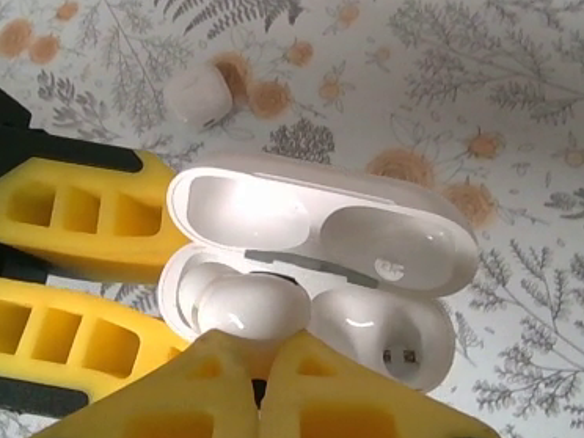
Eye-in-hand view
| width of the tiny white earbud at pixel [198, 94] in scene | 4.2 cm |
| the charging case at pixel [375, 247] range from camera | 11.8 cm |
